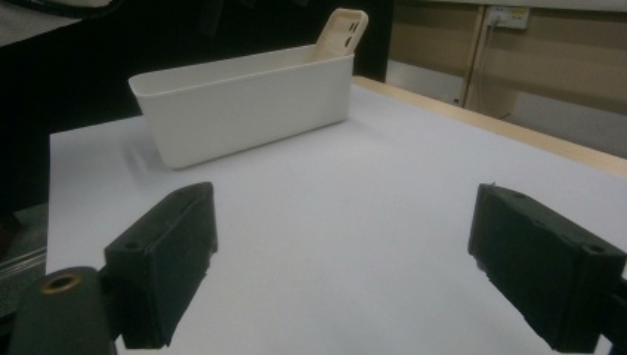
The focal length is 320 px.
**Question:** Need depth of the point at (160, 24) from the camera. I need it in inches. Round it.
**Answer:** I'd estimate 30 inches.

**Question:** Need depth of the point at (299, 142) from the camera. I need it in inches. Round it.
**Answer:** I'd estimate 17 inches.

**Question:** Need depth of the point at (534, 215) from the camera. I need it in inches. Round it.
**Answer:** I'd estimate 3 inches.

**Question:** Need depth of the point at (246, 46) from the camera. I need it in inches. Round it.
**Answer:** I'd estimate 36 inches.

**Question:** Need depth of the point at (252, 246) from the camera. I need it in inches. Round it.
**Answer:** I'd estimate 11 inches.

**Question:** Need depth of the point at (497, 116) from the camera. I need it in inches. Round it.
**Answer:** I'd estimate 77 inches.

